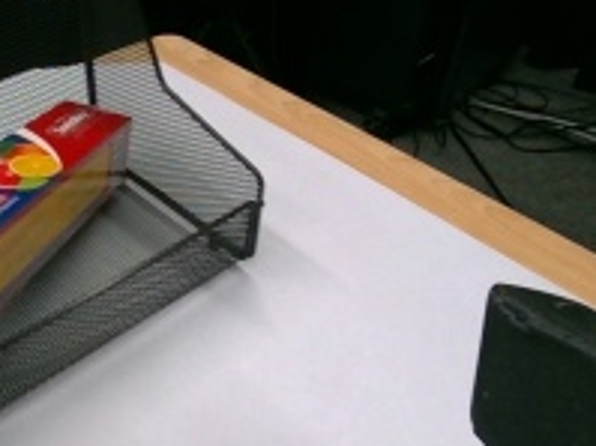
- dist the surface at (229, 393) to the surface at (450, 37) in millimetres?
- Straight-line distance, the surface at (229, 393) to the surface at (450, 37): 1629 mm.
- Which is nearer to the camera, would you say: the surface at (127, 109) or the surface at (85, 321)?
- In the comparison between the surface at (127, 109) and the surface at (85, 321), the closer to the camera is the surface at (85, 321).
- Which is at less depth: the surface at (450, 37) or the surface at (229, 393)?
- The nearer to the camera, of the surface at (450, 37) and the surface at (229, 393), is the surface at (229, 393).
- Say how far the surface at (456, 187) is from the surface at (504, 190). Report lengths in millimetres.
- A straight line from the surface at (456, 187) to the surface at (504, 190) would be 1334 mm long.
